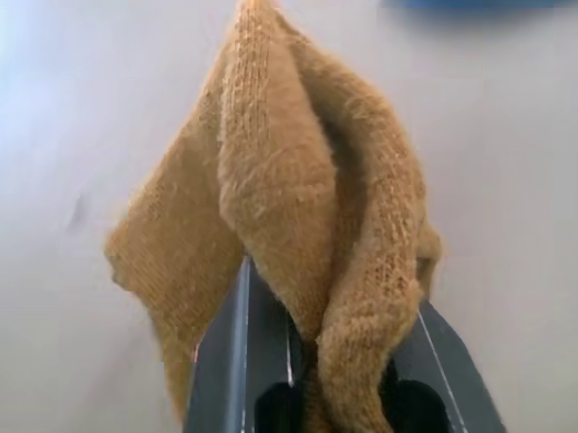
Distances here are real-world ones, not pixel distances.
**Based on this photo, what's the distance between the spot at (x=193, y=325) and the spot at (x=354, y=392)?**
Around 4.9 cm.

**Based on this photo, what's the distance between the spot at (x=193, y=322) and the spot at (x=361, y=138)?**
Around 5.6 cm.

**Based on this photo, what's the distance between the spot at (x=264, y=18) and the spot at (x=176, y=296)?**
Around 6.2 cm.

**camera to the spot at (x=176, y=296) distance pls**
The spot at (x=176, y=296) sits about 10.0 cm away.

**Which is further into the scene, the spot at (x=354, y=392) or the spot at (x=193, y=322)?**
Farther: the spot at (x=193, y=322)

